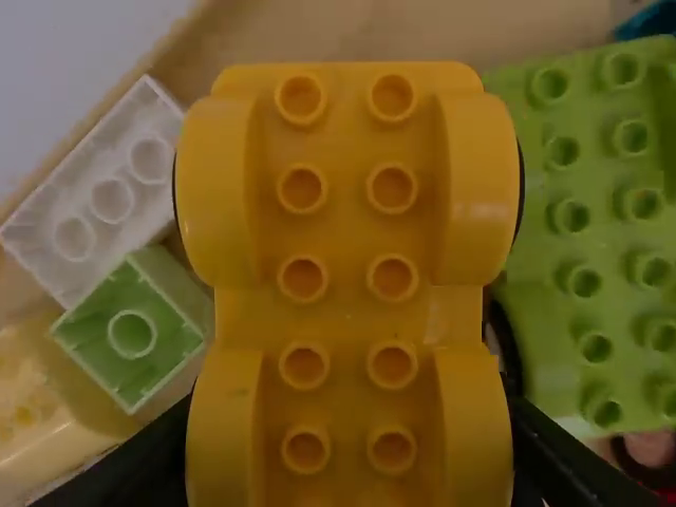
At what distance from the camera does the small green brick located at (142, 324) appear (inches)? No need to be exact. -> About 5 inches.
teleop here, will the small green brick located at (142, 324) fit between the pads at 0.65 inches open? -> No.
